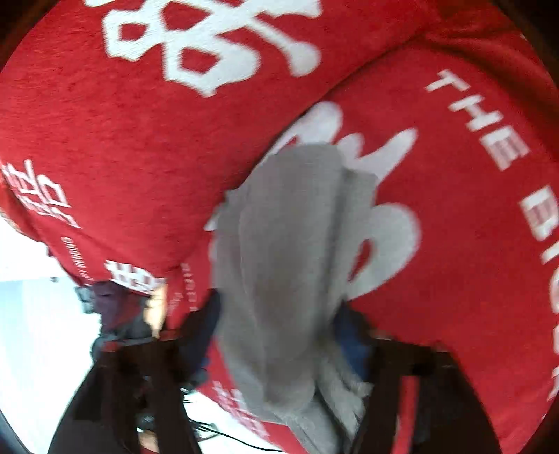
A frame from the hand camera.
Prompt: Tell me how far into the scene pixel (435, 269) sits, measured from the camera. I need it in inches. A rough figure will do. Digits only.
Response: 5

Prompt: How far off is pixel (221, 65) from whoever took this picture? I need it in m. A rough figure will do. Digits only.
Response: 0.13

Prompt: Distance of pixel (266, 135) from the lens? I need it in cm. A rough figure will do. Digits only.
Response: 23

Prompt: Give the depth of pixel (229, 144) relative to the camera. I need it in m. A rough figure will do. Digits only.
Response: 0.23

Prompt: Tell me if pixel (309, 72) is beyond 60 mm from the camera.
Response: yes

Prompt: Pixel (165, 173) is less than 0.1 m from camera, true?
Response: no

